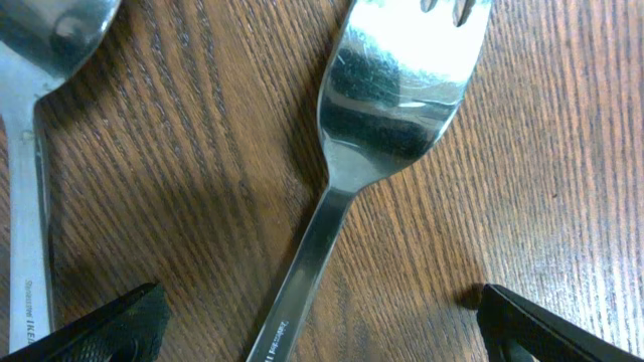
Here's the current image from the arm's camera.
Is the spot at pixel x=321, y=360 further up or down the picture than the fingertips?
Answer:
Down
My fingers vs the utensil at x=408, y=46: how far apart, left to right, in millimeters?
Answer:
18 millimeters right
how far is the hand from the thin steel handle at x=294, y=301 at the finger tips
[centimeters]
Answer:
About 0.8 centimeters
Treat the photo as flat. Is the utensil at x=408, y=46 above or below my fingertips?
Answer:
Above
